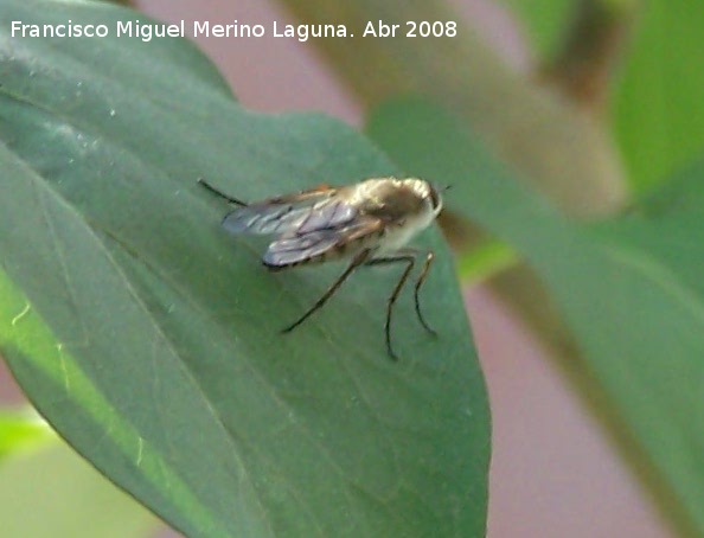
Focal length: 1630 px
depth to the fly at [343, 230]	7.7cm
